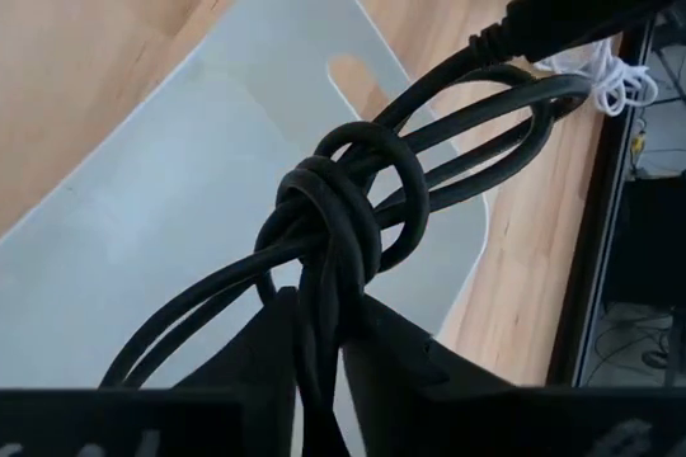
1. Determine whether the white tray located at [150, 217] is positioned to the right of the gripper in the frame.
no
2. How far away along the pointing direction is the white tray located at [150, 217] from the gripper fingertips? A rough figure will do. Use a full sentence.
The fingertips would draw even with the white tray located at [150, 217] after a forward move of 8 centimetres.
